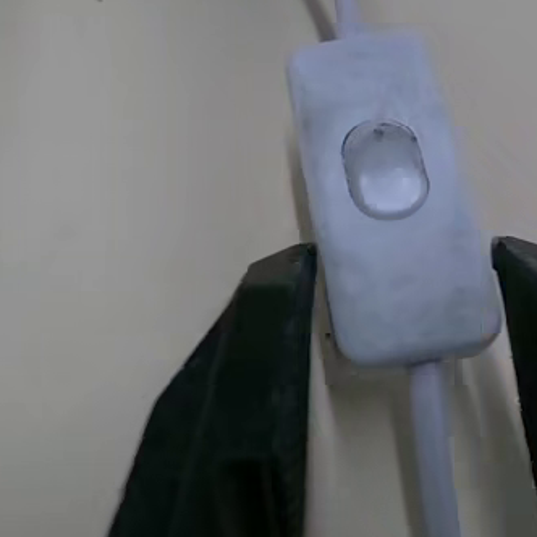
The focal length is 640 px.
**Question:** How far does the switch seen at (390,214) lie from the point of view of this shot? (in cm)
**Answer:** 9.2cm

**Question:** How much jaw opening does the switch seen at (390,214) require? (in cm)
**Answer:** 1.2cm

